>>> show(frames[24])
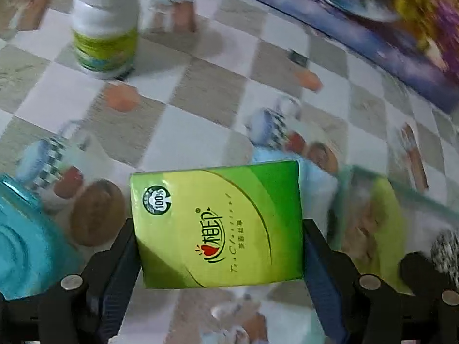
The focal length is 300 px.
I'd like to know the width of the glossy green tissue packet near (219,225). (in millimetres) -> Close to 61 mm.
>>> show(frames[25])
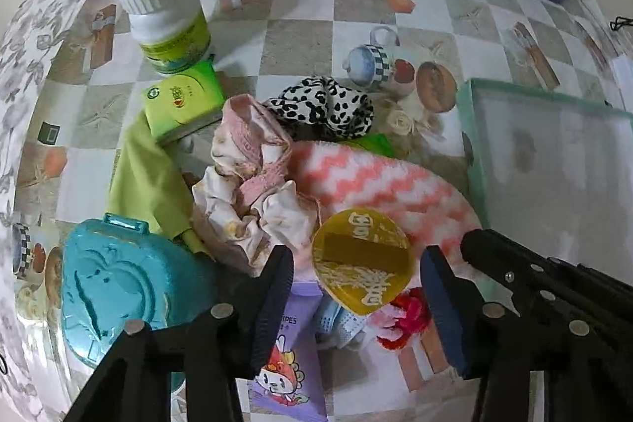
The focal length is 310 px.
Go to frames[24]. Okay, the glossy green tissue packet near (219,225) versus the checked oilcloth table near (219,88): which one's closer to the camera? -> Should be the glossy green tissue packet.
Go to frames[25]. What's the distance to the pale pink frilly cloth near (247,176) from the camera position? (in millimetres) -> I'd estimate 161 mm.
